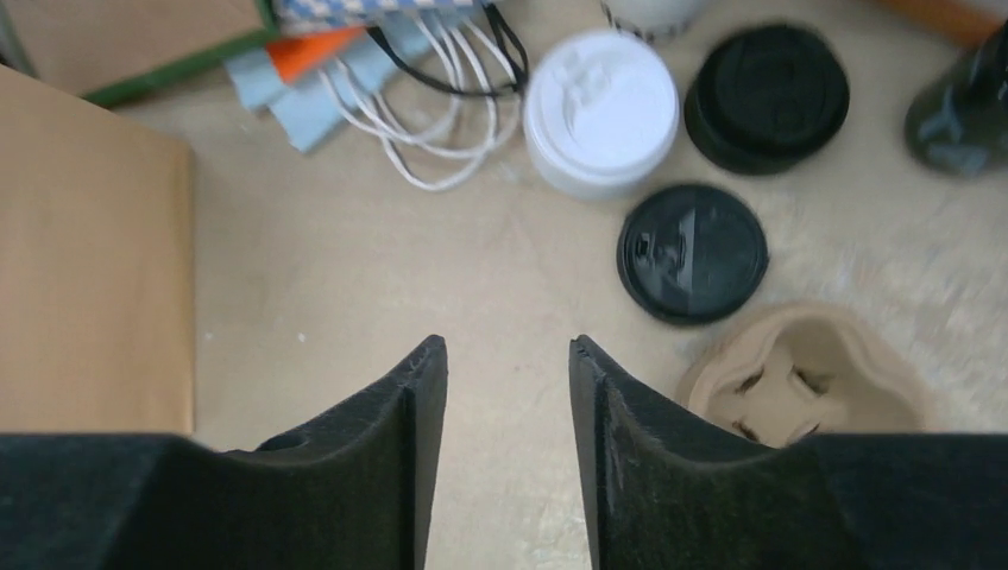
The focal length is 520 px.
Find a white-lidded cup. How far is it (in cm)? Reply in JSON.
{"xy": [603, 95], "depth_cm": 29.3}
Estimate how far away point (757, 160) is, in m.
0.303
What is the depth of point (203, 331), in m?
0.371
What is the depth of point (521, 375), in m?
0.344
